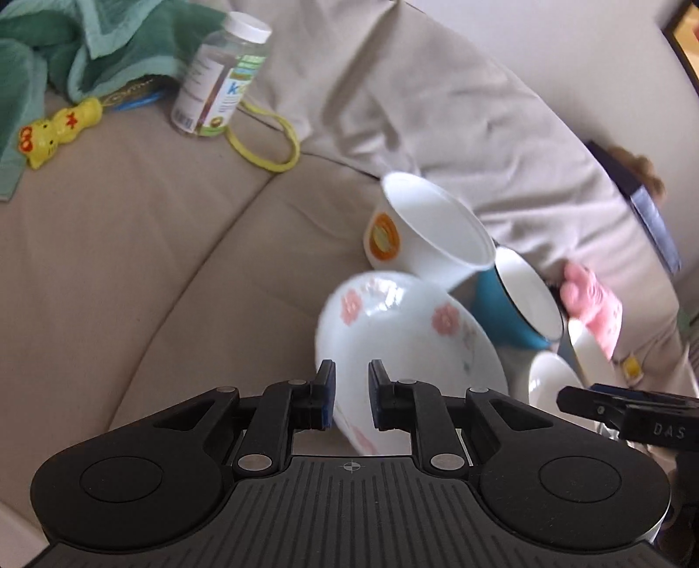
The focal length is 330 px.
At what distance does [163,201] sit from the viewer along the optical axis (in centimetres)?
26.9

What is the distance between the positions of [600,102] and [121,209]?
0.982 m

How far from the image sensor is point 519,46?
517mm

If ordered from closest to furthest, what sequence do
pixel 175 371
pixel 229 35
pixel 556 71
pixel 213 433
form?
pixel 213 433 < pixel 175 371 < pixel 229 35 < pixel 556 71

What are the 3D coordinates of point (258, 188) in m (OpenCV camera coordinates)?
(-0.109, -0.117, 0.363)

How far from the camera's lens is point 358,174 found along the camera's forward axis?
0.475 metres

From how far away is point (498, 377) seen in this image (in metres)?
0.281

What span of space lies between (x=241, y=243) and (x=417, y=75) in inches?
14.96

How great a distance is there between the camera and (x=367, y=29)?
1.287 feet

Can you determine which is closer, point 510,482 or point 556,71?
point 510,482

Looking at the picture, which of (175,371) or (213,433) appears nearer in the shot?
(213,433)

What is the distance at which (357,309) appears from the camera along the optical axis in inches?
10.76

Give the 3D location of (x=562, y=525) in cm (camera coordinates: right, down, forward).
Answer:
(3.7, 4.1, 3.6)

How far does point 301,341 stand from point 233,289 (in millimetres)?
71

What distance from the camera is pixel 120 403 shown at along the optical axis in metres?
0.168

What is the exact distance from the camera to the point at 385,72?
0.431 m

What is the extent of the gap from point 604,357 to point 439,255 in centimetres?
38.6

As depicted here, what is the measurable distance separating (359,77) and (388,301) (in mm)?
380

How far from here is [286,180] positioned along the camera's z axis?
0.400m

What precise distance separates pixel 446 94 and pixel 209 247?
42.1cm

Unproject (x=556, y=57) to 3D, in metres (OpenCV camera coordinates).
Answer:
(0.485, -0.544, 0.508)

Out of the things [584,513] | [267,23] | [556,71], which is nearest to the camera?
[584,513]

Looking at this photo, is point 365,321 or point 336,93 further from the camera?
point 336,93
